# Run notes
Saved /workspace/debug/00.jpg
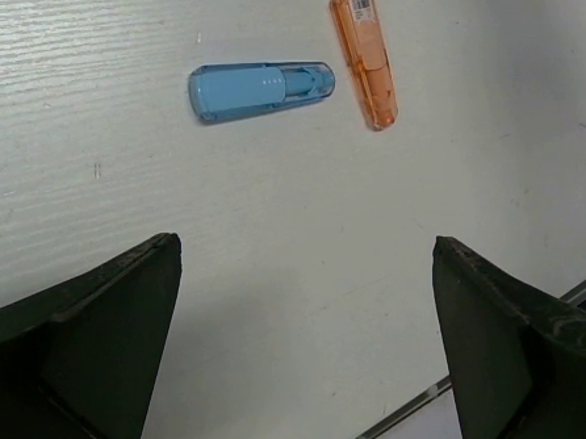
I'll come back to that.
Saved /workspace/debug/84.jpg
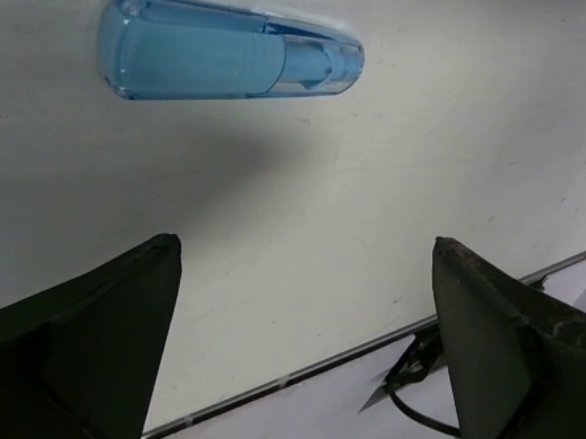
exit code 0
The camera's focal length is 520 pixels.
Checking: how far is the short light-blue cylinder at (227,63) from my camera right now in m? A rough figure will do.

0.14

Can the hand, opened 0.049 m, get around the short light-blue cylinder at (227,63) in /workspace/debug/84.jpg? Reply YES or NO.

YES

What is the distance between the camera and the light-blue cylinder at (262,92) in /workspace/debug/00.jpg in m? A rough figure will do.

0.27

